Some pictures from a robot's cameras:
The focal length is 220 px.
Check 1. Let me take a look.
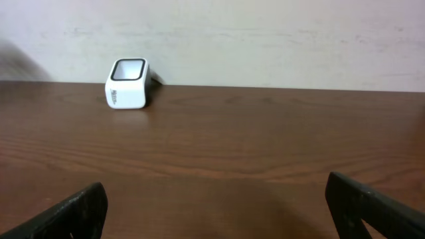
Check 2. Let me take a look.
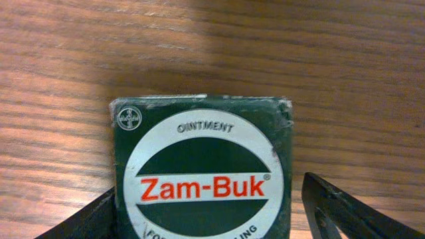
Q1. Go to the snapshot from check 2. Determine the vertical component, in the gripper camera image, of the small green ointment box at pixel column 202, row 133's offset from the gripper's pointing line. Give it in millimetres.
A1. Up: 36 millimetres.

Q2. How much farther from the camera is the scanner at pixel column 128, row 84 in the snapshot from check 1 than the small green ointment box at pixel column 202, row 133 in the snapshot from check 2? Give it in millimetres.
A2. 385 millimetres.

